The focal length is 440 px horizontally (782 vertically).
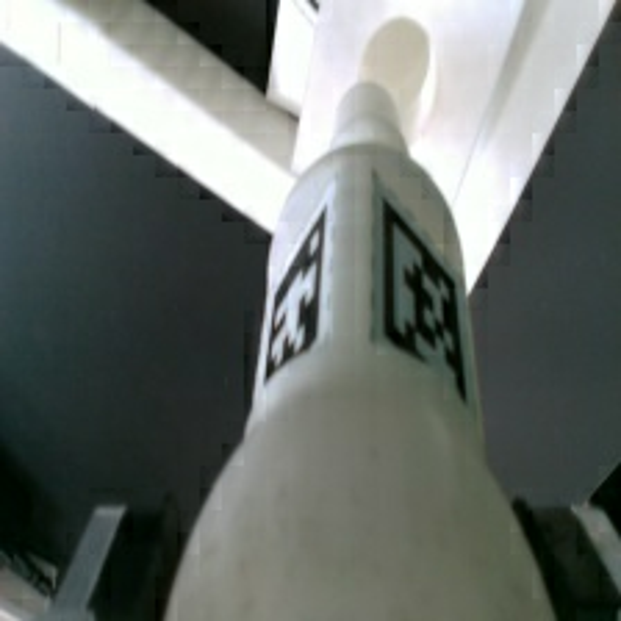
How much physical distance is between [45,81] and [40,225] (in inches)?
2.11

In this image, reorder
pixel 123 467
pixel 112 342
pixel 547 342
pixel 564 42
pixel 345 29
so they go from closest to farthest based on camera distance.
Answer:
pixel 345 29 → pixel 564 42 → pixel 547 342 → pixel 112 342 → pixel 123 467

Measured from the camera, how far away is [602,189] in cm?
21.5

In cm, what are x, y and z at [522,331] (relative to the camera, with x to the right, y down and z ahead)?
(11.8, 0.8, 25.0)

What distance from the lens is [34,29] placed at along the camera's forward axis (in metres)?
0.176

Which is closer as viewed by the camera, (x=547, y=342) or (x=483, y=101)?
(x=483, y=101)

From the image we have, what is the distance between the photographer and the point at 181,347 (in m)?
0.275

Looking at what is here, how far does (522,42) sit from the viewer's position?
0.553 feet

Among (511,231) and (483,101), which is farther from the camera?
(511,231)

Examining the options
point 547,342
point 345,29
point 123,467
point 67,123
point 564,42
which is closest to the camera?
point 345,29

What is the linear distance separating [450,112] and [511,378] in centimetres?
15.3

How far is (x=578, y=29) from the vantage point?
0.161 meters

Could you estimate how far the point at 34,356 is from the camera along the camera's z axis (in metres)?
0.287

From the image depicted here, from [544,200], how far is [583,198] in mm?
18

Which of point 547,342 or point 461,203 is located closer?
point 461,203

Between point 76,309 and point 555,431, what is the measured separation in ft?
0.984

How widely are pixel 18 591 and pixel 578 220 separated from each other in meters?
0.422

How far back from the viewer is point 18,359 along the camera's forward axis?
11.35 inches

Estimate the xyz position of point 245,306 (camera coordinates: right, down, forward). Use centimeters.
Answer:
(-4.1, 0.0, 25.9)

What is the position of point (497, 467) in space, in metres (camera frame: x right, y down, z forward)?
(0.121, 0.060, 0.292)

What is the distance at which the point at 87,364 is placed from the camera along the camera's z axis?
286 millimetres

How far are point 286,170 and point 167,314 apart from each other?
113mm

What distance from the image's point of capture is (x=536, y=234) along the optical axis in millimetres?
227
